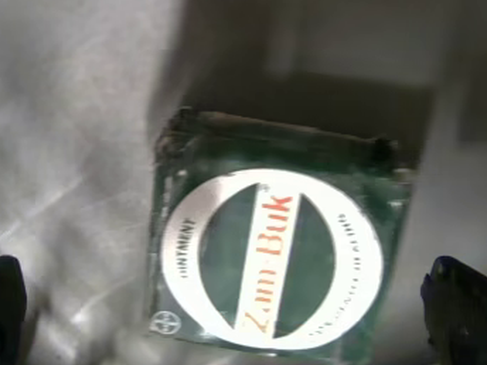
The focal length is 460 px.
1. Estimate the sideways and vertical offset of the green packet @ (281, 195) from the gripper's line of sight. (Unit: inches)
0.6 inches to the right, 0.5 inches up
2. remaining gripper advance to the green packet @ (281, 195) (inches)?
0.6 inches
